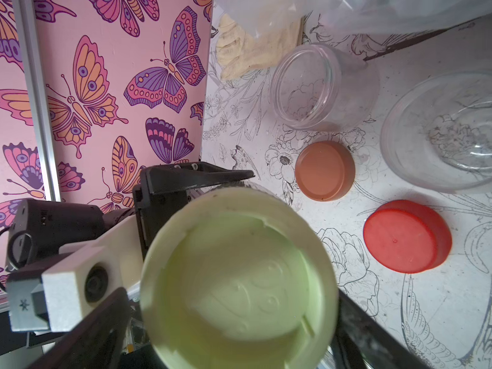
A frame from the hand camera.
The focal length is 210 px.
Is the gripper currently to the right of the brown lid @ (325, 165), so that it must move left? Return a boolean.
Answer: False
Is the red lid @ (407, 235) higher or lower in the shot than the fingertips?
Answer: Higher
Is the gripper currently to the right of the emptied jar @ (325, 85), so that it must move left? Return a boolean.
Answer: False
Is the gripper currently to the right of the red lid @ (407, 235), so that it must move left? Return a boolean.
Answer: False
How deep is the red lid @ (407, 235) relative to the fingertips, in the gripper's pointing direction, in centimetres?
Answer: 10.7 cm
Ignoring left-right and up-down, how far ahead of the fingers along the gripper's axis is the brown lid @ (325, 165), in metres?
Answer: 0.212 m
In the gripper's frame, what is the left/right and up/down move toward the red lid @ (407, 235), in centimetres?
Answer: 18.6 cm to the right, then 5.4 cm down
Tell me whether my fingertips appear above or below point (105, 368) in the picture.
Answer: Above
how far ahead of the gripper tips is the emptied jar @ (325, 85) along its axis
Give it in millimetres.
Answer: 153 mm
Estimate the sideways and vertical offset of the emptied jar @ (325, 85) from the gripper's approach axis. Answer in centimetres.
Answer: 9.4 cm to the right, then 7.6 cm up
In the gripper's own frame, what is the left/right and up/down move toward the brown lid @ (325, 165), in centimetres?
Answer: 14.0 cm to the right, then 2.4 cm down
